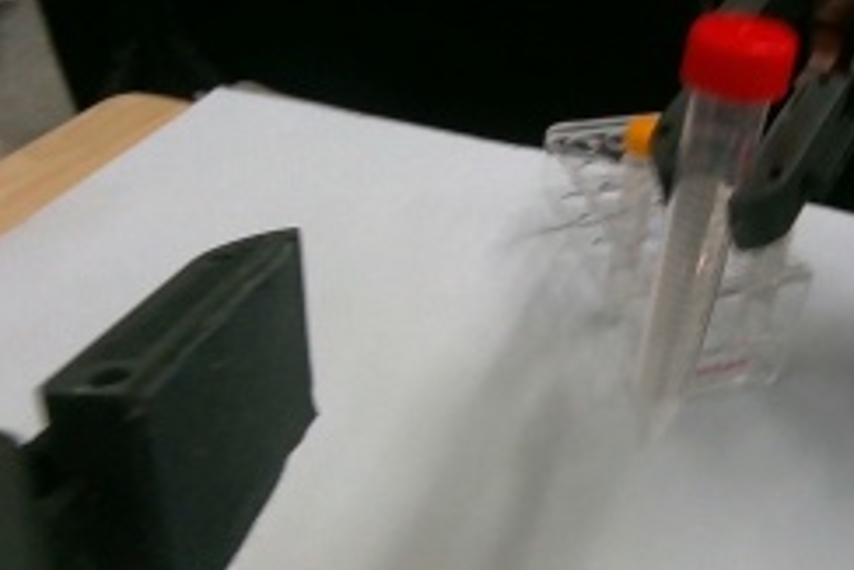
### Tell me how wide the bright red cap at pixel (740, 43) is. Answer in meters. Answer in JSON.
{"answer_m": 0.020}

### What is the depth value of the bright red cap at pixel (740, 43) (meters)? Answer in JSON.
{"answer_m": 0.145}

